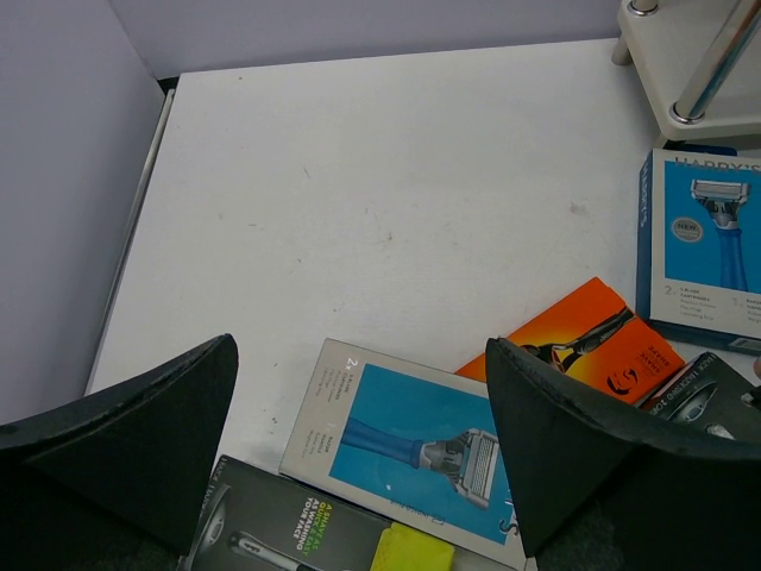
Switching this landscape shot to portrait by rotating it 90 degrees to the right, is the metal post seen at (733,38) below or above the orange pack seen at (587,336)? below
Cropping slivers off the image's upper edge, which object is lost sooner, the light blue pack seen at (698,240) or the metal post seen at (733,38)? the metal post
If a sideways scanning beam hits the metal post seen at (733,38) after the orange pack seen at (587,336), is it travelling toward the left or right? right
